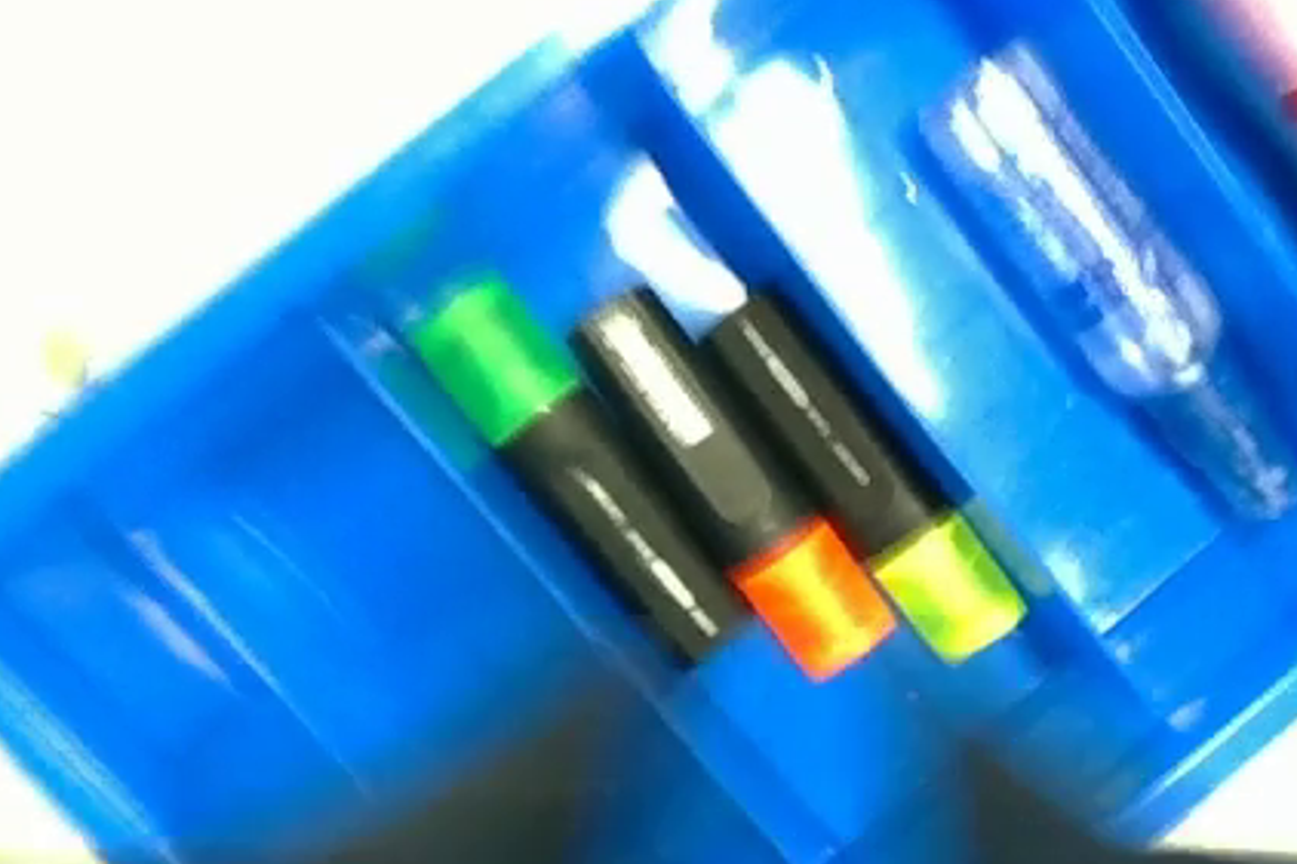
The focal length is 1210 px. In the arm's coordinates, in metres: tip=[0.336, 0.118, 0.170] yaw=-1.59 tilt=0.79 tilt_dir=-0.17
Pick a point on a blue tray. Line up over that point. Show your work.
Blue tray: at (250, 601)
Where the gripper would land: (709, 517)
Error right in the picture ≈ -0.113 m
Error up in the picture ≈ -0.022 m
Picture right, in the arm's axes = (cos(yaw), sin(yaw)) = (cos(-1.59), sin(-1.59)) = (-0.019, -1.000)
Picture up, in the arm's axes = (-sin(yaw), cos(yaw)) = (1.000, -0.019)
Move = error right × picture right + error up × picture up = -0.113 × (-0.019, -1.000) + (-0.022) × (1.000, -0.019) = (-0.020, 0.113) m
New position = tip + move = (0.336, 0.118) + (-0.020, 0.113) = (0.316, 0.231) m
Length of the move = √((-0.020)² + 0.113²) = 0.115 m
Lined up before moving (within 0.02 m)? 0.115 ≥ 0.02, so no
